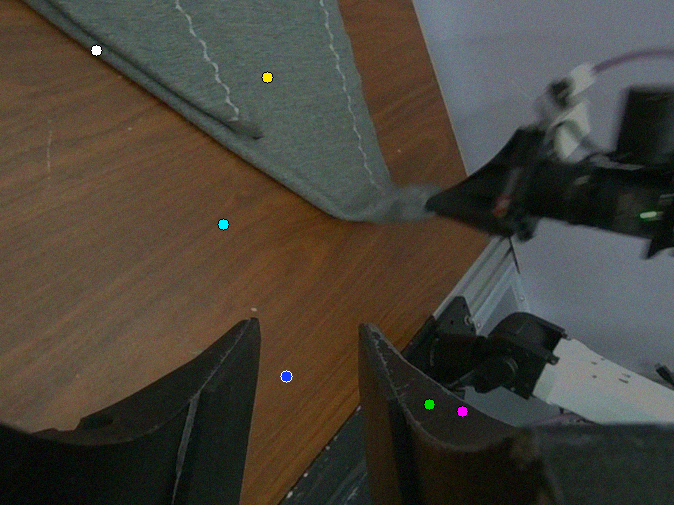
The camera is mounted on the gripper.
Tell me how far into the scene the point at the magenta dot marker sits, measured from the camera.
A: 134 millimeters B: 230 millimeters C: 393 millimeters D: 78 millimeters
D: 78 millimeters
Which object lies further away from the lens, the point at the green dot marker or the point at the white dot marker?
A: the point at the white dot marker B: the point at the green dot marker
A: the point at the white dot marker
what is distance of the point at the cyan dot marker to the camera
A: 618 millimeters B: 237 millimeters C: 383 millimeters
C: 383 millimeters
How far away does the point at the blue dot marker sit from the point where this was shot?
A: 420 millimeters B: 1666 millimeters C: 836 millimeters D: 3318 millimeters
A: 420 millimeters
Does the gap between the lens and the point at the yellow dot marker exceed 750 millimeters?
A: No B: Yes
A: No
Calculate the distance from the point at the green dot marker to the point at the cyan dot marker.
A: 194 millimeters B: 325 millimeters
B: 325 millimeters
